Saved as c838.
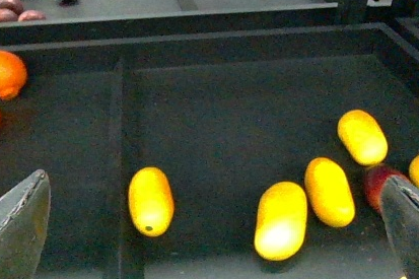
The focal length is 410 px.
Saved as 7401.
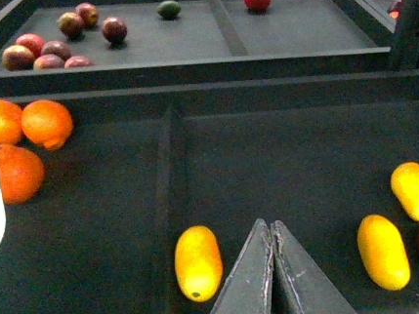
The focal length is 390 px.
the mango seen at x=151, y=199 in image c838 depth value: 22 inches.
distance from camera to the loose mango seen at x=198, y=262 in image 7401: 20 inches.
